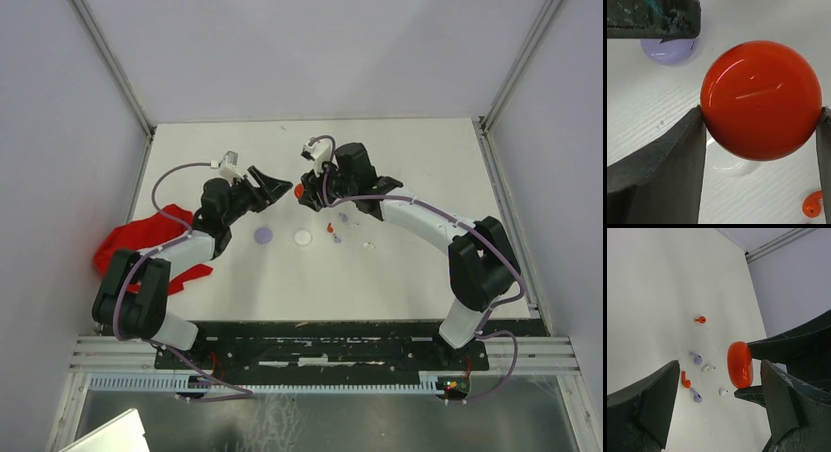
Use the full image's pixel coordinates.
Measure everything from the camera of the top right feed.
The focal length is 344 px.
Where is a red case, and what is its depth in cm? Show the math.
Position in the image: (760, 96)
Endpoints: (742, 44), (780, 157)
Apparent size = √((780 − 742)² + (157 − 44)²) = 119 px
Real size ≈ 4.7 cm
Distance from the camera = focal length × real size ÷ apparent size = 344 × 4.7 ÷ 119 = 13.6 cm
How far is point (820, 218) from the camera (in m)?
0.28
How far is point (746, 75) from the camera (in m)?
0.13
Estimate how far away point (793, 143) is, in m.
0.13
